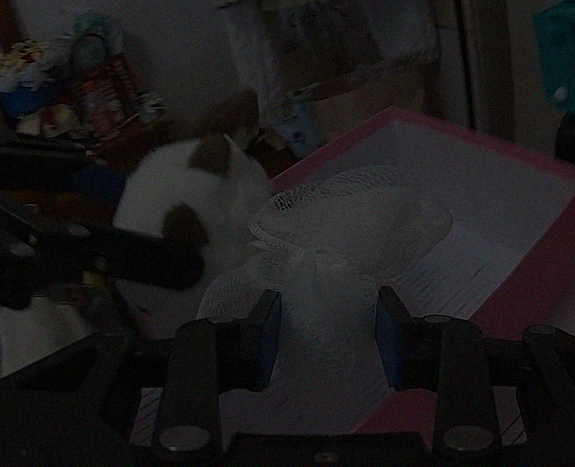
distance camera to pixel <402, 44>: 125.2 centimeters
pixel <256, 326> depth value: 11.0 centimeters
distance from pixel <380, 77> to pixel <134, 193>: 118.1 centimeters
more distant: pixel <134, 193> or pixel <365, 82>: Pixel <365, 82>
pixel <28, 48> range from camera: 119.2 centimeters
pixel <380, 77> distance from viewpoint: 124.9 centimeters
